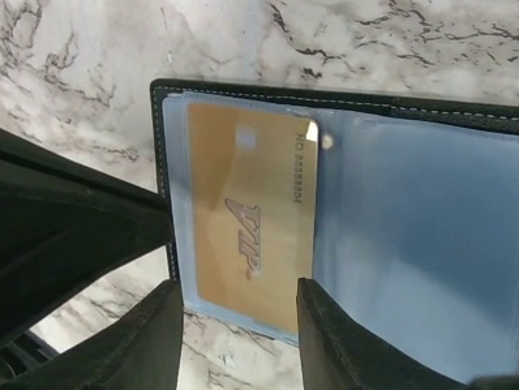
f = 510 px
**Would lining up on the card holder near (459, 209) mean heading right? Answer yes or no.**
yes

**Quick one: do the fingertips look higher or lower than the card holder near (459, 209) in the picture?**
lower

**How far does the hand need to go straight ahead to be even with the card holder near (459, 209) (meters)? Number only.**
0.014

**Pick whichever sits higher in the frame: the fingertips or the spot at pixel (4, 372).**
the fingertips

